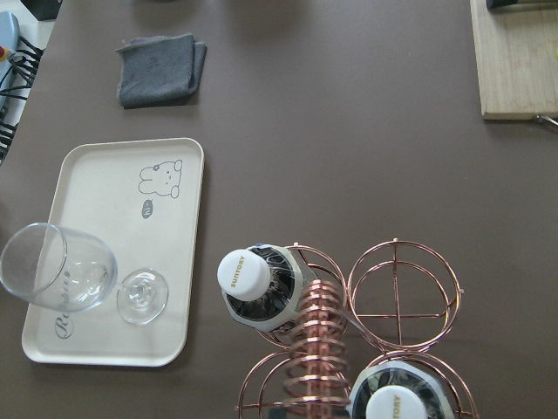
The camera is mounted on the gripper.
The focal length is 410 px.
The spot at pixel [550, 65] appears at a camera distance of 515 millimetres.
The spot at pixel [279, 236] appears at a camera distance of 515 millimetres.
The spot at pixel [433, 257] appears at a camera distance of 475 millimetres.
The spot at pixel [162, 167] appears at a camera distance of 576 millimetres.
